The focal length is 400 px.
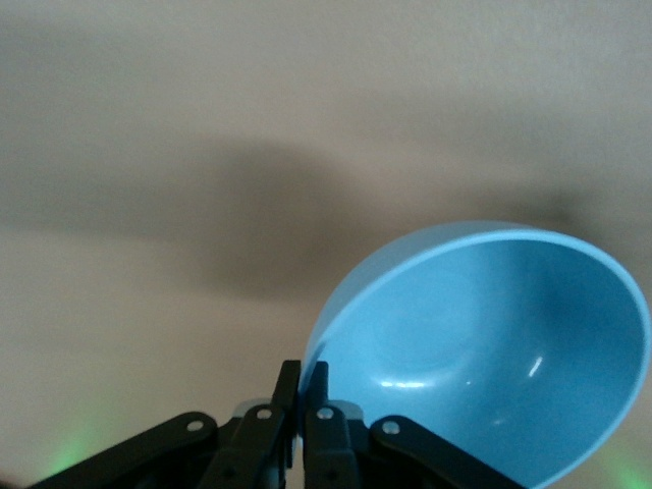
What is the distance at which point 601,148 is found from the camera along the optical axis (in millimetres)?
306

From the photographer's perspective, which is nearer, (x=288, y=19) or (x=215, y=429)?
(x=215, y=429)

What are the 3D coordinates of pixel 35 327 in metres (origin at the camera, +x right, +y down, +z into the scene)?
(-0.272, 0.073, 0.362)

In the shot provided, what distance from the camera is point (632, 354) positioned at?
0.14 m

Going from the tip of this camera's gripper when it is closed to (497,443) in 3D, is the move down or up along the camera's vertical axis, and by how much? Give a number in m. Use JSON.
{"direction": "down", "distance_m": 0.025}

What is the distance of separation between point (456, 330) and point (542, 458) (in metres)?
0.06

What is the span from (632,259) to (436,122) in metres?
0.23

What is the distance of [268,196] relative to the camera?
313 mm

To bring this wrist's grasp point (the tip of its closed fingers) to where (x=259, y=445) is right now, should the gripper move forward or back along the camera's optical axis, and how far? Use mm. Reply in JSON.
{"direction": "back", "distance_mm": 64}

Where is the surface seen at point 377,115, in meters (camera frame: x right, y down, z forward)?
(0.035, -0.097, 0.288)

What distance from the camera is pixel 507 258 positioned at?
0.538 feet

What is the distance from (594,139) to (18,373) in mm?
559

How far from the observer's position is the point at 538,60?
275 millimetres

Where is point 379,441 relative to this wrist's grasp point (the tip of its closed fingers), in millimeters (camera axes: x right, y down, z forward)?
(24, -10, -58)

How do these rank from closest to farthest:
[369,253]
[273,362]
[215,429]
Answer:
1. [215,429]
2. [369,253]
3. [273,362]

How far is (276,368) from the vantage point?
0.40 metres

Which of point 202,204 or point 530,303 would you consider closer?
point 530,303

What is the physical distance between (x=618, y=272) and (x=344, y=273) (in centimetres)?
23.5

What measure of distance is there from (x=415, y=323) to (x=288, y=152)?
0.17 meters

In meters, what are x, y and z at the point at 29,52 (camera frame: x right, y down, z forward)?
(-0.198, -0.130, 0.259)

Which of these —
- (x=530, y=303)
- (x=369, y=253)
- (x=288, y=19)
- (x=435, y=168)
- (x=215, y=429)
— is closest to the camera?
(x=215, y=429)

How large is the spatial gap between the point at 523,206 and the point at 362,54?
0.587ft

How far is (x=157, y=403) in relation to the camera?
0.41 meters

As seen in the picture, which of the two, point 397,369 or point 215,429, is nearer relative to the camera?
point 215,429

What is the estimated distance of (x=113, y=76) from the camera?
0.27 m

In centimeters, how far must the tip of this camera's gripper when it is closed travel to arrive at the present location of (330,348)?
2.3

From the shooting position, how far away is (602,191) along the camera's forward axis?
323 mm
